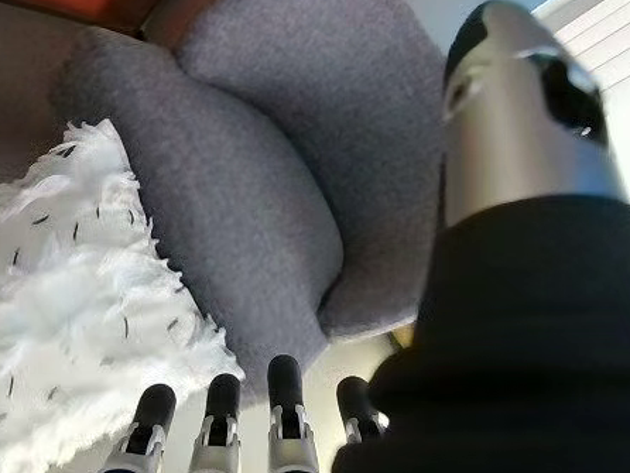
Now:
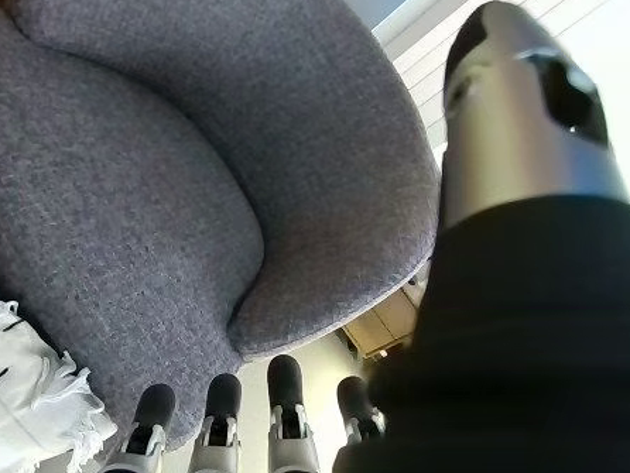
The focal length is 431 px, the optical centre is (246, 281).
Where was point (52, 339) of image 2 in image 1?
[199, 304]
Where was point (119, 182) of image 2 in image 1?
[247, 189]
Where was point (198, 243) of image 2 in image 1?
[298, 243]
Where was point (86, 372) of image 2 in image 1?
[224, 330]
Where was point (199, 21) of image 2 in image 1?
[311, 59]
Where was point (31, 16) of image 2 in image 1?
[191, 57]
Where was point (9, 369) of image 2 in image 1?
[178, 319]
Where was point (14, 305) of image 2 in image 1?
[180, 275]
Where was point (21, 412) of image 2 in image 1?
[186, 352]
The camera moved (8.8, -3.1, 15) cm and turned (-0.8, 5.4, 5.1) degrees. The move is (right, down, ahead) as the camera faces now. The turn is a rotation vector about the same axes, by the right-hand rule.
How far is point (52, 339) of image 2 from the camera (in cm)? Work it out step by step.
Match in image 1: (199, 304)
Lens distortion: small
Corrected for the turn = (199, 304) rotated by (0.8, -5.4, -5.1) degrees = (159, 304)
Disparity in x = 159 - 52 = 107 px
Pixels from centre = 159 - 246 = -87 px
Depth = (focal length × move right - pixels from centre × move ahead) / disparity = (431 × 8.8 - (-87) × 15) / 107 = (3792.8 - (-1305)) / 107 = 5097.8 / 107 = 47.6 cm
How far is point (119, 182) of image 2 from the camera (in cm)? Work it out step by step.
Match in image 1: (247, 189)
Lens distortion: small
Corrected for the turn = (247, 189) rotated by (0.8, -5.4, -5.1) degrees = (198, 184)
Disparity in x = 198 - 119 = 79 px
Pixels from centre = 198 - 246 = -48 px
Depth = (focal length × move right - pixels from centre × move ahead) / disparity = (431 × 8.8 - (-48) × 15) / 79 = (3792.8 - (-720)) / 79 = 4512.8 / 79 = 57.1 cm
